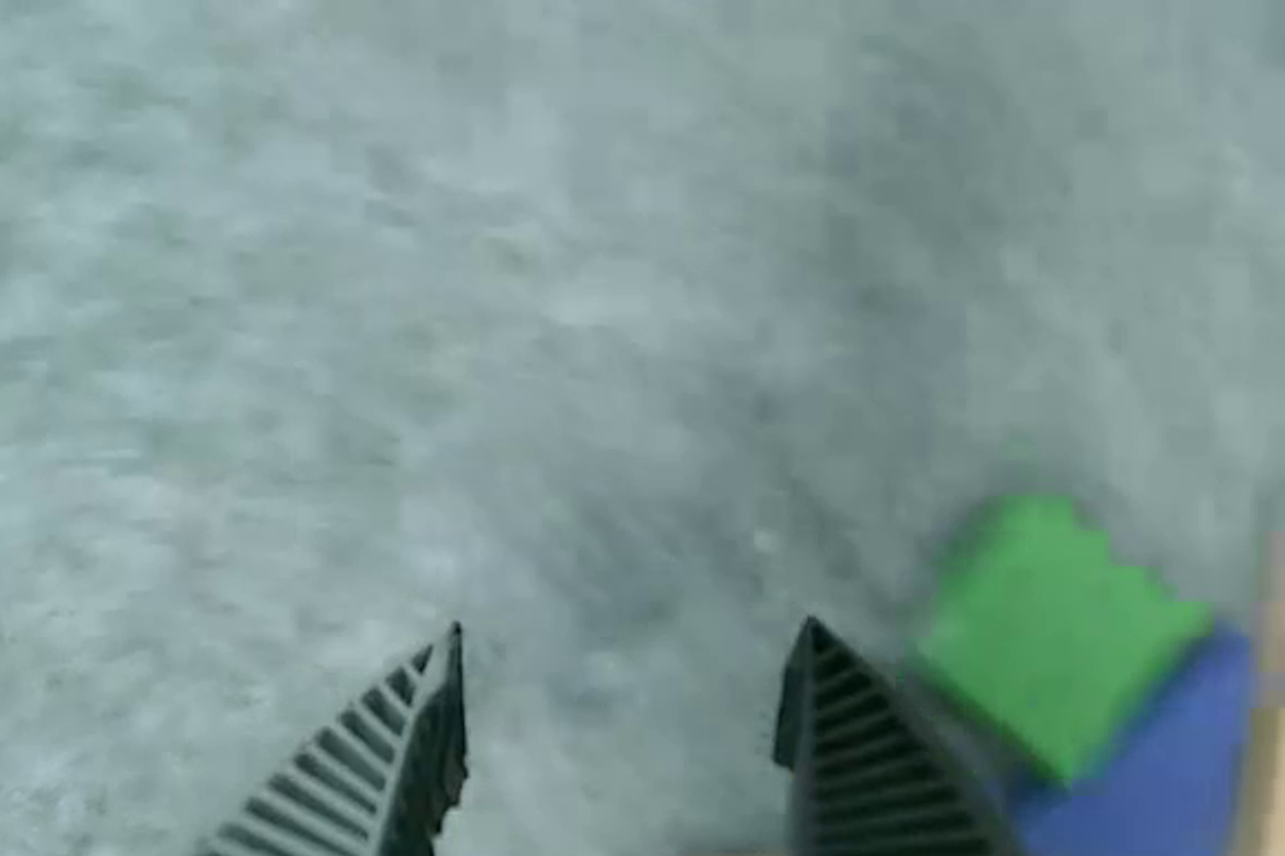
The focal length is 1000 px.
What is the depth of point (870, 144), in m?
0.17
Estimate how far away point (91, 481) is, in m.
0.16
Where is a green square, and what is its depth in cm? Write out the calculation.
Location: (1051, 635)
Edges: (963, 559), (1139, 699)
Size in the image = √((1139 − 963)² + (699 − 559)²) = 225 px
True size ≈ 3.6 cm
Distance = focal length × true size ÷ size in the image = 1000 × 3.6 ÷ 225 = 16.0 cm
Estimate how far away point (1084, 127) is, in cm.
17.6
